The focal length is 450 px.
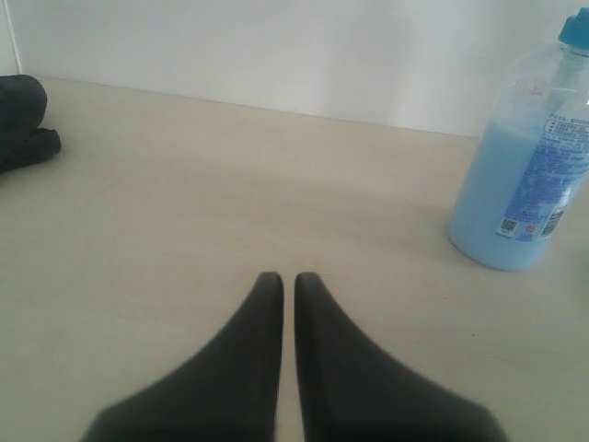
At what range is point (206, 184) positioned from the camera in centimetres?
48.2

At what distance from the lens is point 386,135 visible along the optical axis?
0.635 meters

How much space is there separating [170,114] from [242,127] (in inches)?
3.87

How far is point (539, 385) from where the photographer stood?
1.049 ft

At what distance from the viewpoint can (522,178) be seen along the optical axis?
363 mm

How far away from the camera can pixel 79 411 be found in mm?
270

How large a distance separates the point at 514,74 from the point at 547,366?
0.223m

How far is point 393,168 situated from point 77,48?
466 millimetres

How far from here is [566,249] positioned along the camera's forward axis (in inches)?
18.13

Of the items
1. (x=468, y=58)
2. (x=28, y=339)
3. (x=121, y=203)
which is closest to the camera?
(x=28, y=339)

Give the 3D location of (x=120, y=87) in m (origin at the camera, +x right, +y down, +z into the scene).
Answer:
(-0.251, -0.165, 0.664)

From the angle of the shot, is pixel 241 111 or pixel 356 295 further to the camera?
pixel 241 111

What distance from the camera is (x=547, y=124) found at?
0.338 m

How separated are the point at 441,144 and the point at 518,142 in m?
0.284

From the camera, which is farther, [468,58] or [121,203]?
[468,58]

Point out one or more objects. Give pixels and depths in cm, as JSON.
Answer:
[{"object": "bottle", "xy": [525, 185], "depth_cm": 36.5}]

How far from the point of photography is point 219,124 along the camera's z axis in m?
0.602

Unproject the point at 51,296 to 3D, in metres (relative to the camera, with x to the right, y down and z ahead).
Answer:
(-0.178, 0.071, 0.338)
